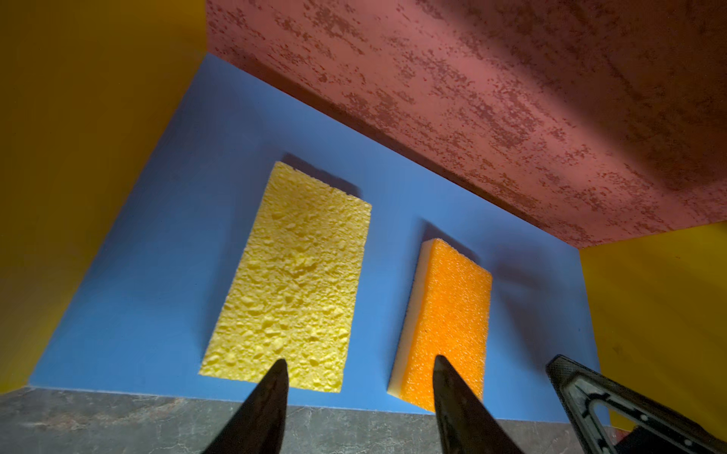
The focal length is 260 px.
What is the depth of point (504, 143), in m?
0.295
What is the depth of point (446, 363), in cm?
8.8
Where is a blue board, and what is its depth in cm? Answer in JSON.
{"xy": [130, 339], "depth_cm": 12.6}
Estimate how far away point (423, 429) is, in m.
0.342
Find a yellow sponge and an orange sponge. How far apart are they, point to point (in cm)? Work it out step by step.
Yellow sponge: pixel (286, 316), depth ≈ 14.7 cm
Orange sponge: pixel (448, 311), depth ≈ 19.9 cm
Offset in the image plane ≈ 11.1 cm
Depth offset = 19.9 - 14.7 = 5.2 cm
Distance = √(offset in the image plane² + depth offset²) = √(11.1² + 5.2²) = 12.3 cm
